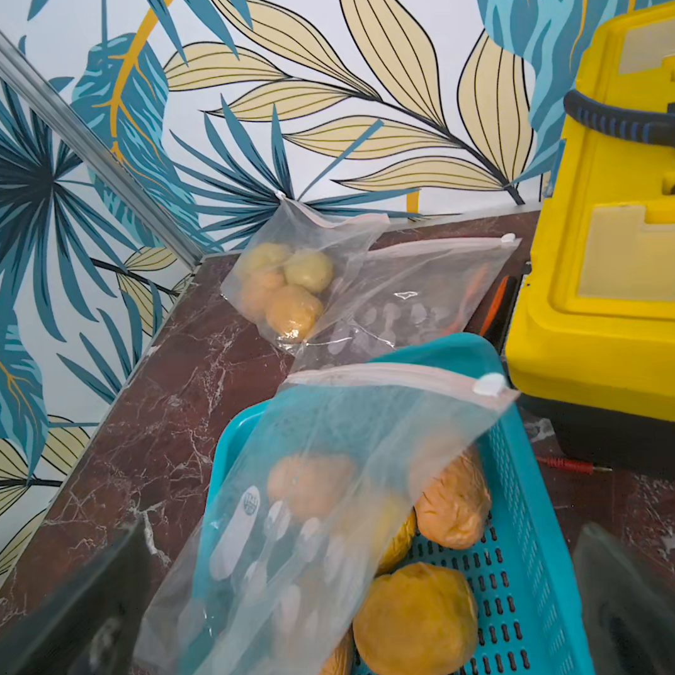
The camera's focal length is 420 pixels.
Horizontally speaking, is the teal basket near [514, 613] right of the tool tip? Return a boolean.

true

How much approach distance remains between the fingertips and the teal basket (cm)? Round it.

About 12 centimetres along the axis.

